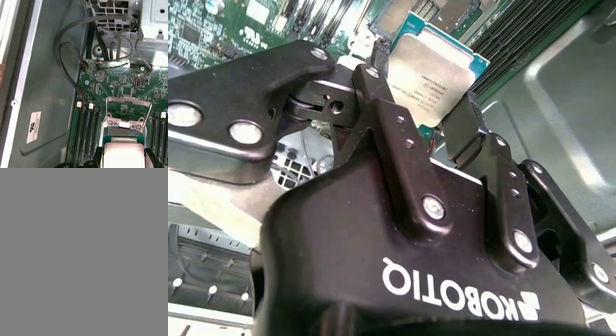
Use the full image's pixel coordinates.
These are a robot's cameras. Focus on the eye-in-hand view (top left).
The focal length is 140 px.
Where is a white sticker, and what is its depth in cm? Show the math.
Position in the image: (35, 127)
Edges: (31, 141), (36, 112)
Apparent size = sqrt((36 - 31)^2 + (141 - 112)^2) = 29 px
Physical size: about 3.0 cm
Depth = focal length * physical size / apparent size = 140 * 3.0 / 29 = 14.5 cm
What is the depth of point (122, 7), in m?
0.199
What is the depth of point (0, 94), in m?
0.103
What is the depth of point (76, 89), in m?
0.193
